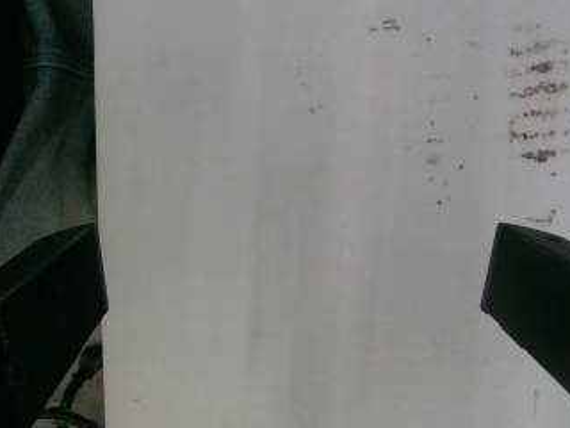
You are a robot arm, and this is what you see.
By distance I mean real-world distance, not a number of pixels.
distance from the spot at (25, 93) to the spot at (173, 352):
24.9 centimeters
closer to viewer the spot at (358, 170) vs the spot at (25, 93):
the spot at (358, 170)
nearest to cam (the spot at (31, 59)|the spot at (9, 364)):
the spot at (9, 364)
